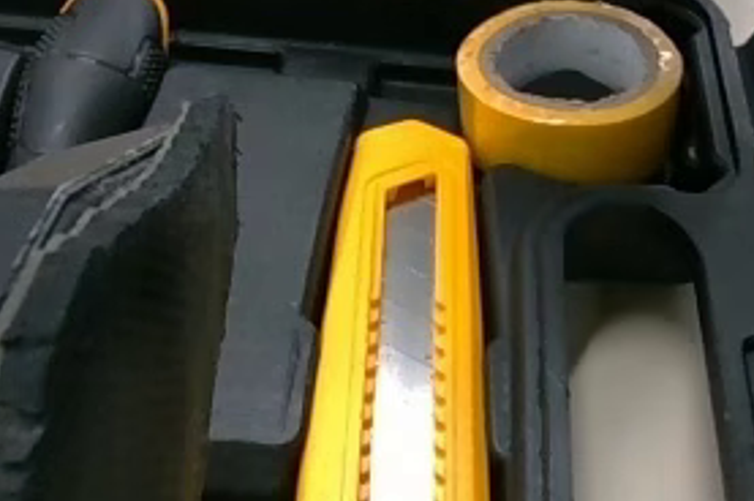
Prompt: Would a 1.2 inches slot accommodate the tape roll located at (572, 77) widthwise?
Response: no

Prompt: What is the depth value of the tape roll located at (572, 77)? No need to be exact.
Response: approximately 9 inches

